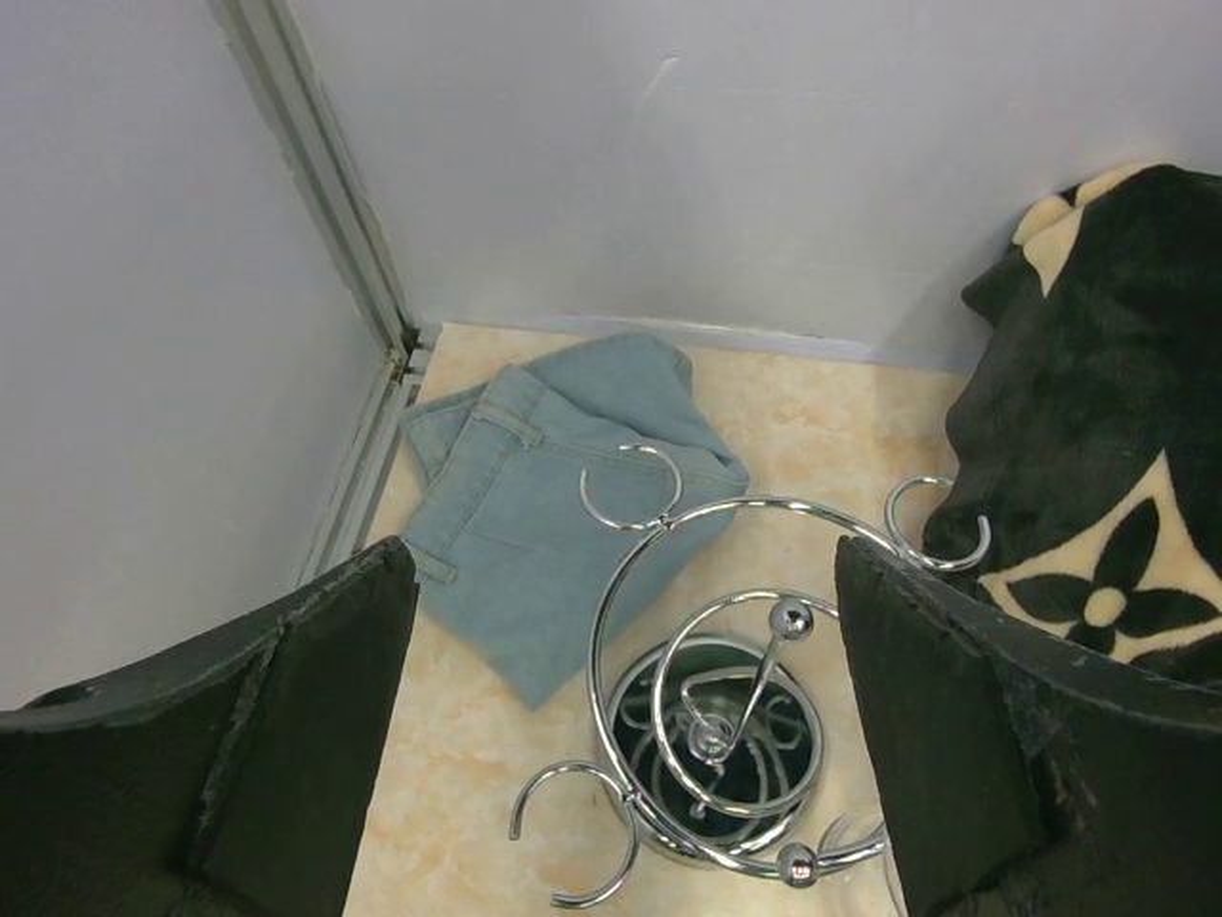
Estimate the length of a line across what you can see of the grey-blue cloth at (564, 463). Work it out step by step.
Real size ≈ 28.7 cm
Endpoints: (428, 610), (674, 347)
Apparent size = √((674 - 428)² + (610 - 347)²) = 360 px
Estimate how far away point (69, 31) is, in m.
0.354
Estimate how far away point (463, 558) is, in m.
0.546
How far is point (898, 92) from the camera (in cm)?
47.1
